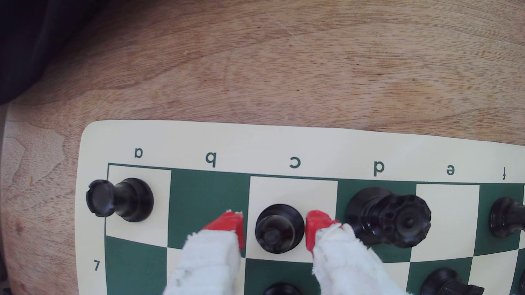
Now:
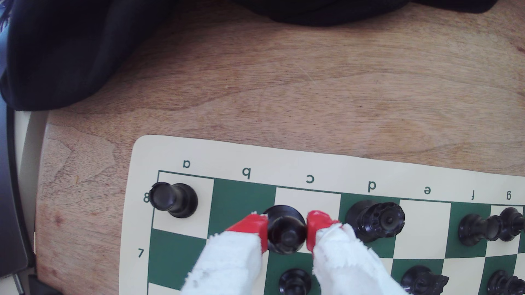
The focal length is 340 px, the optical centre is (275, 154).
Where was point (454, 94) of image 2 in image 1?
[471, 49]
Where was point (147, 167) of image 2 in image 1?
[95, 161]
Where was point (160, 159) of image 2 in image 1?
[109, 149]
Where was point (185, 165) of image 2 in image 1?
[137, 154]
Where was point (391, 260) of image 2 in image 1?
[408, 264]
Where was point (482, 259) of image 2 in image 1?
[515, 252]
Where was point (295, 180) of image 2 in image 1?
[275, 165]
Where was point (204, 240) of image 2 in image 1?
[165, 247]
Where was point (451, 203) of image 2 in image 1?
[480, 185]
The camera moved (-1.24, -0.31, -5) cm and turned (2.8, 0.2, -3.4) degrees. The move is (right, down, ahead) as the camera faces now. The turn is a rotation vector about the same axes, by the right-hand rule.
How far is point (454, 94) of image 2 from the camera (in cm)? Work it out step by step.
Match in image 1: (471, 49)
Lens distortion: too large to triangulate
Depth ≈ 20.2 cm
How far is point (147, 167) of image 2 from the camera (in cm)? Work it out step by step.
Match in image 1: (95, 161)
Lens distortion: too large to triangulate
Depth ≈ 20.4 cm
